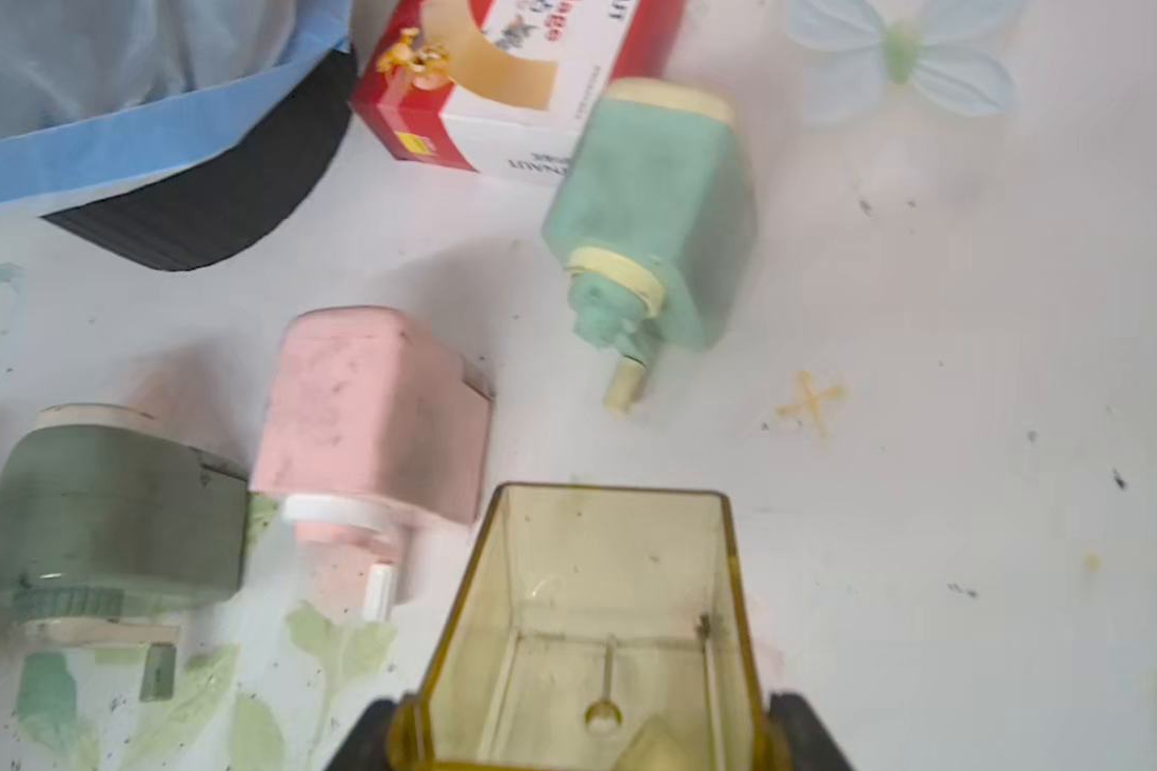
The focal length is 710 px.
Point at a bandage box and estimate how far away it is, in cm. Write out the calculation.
Pixel: (527, 20)
Endpoints: (389, 21), (662, 71)
Apparent size = √((662 - 389)² + (71 - 21)²) = 278 px
True size ≈ 13.6 cm
Distance from the camera = focal length · true size / apparent size = 710 · 13.6 / 278 = 34.7 cm
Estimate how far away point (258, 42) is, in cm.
31.5
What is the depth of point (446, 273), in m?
0.340
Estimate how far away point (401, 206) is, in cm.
36.2
